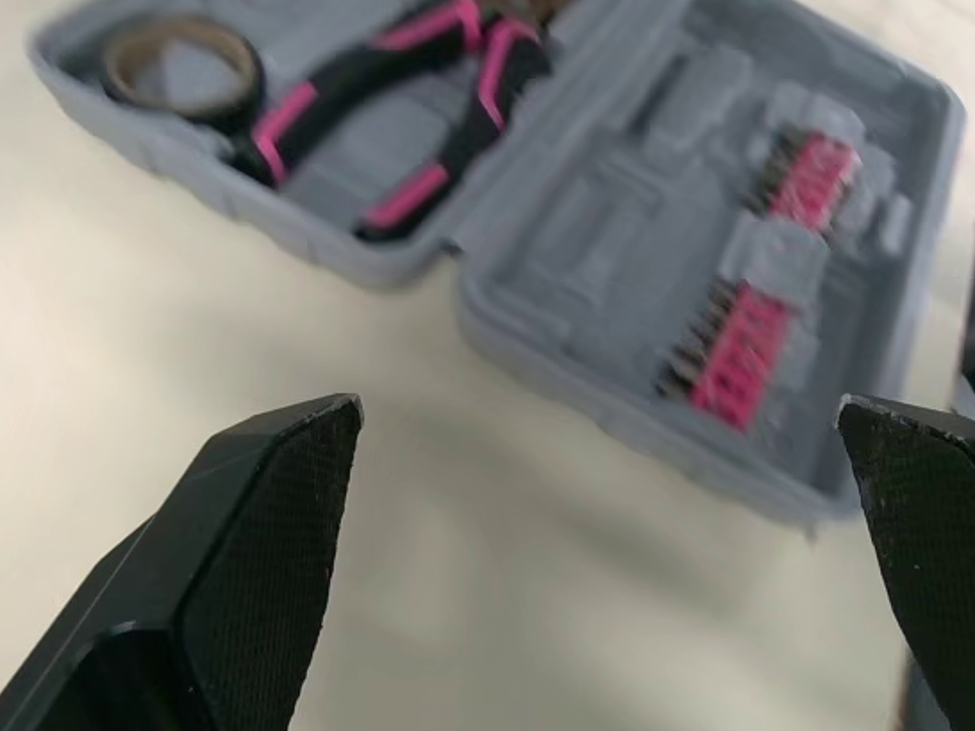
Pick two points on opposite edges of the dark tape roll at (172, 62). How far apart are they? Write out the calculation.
Real size ≈ 4.3 cm
Endpoints: (107, 44), (263, 89)
Size in the image = √((263 − 107)² + (89 − 44)²) = 162 px
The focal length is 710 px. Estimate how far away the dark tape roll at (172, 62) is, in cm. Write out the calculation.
Depth = focal length × real size ÷ size in the image = 710 × 4.3 ÷ 162 = 18.8 cm
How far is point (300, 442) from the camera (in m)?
0.080
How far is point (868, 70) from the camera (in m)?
0.273
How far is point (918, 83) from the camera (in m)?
0.270
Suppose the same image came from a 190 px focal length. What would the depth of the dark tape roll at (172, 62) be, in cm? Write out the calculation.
Depth = focal length × real size ÷ size in the image = 190 × 4.3 ÷ 162 = 5.0 cm
